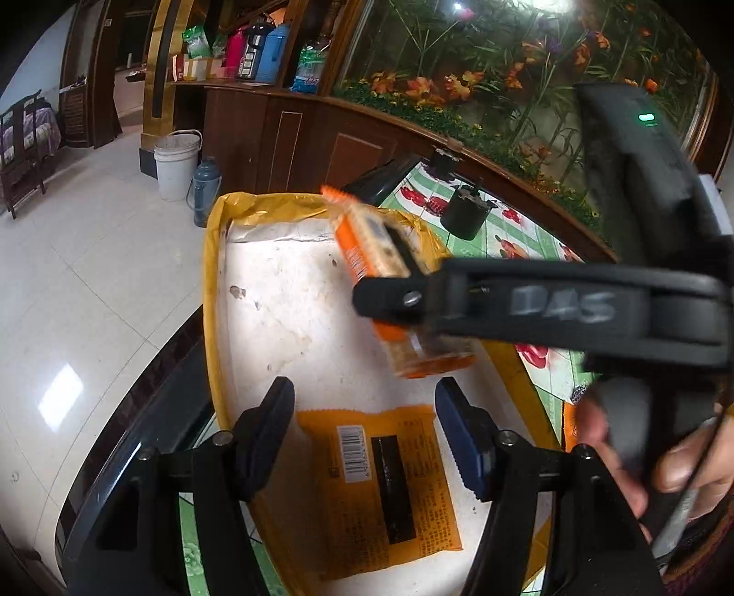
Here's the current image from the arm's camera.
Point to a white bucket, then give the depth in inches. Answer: (177, 163), 46.2 inches
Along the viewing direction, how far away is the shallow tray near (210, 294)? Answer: About 4.6 inches.
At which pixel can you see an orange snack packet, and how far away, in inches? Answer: (381, 486), 4.8 inches
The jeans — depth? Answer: This photo doesn't show any jeans.
